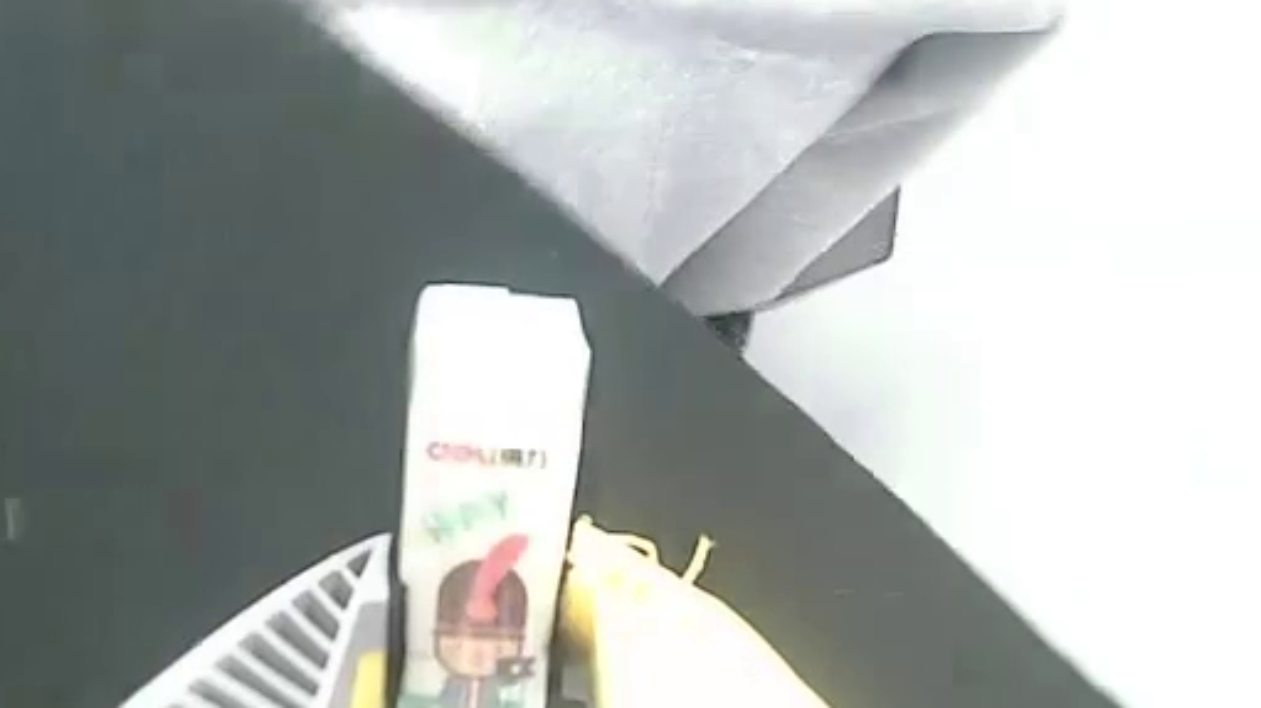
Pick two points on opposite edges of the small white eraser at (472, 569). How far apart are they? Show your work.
Actual span ~ 1.7 cm
Endpoints: (392, 562), (561, 578)
Span in pixels = sqrt((561 - 392)**2 + (578 - 562)**2) = 170 px
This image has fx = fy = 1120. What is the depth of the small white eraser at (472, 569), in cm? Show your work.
Distance from the camera = focal length * actual span / span in pixels = 1120 * 1.7 / 170 = 11.2 cm
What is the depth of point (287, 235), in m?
0.377
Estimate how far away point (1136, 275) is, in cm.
83.6
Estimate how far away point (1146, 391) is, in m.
0.786
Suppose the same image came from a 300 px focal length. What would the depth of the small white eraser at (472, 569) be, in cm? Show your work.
Distance from the camera = focal length * actual span / span in pixels = 300 * 1.7 / 170 = 3.0 cm
